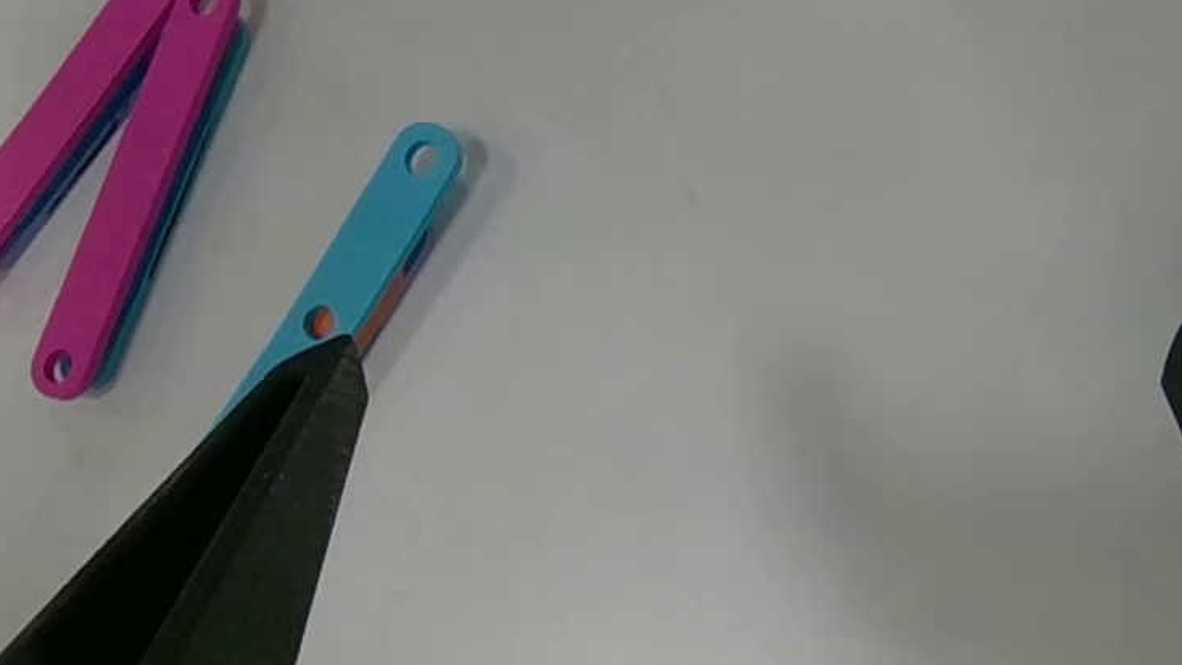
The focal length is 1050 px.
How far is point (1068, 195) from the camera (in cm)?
23.9
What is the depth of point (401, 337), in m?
0.276
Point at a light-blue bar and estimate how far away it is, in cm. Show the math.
Position in the image: (371, 239)
Edges: (317, 267), (391, 314)
Apparent span = √((391 - 317)² + (314 - 267)²) = 88 px
Real span ≈ 2.2 cm
Distance from the camera = focal length × real span / apparent span = 1050 × 2.2 / 88 = 26.2 cm
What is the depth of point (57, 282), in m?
0.310
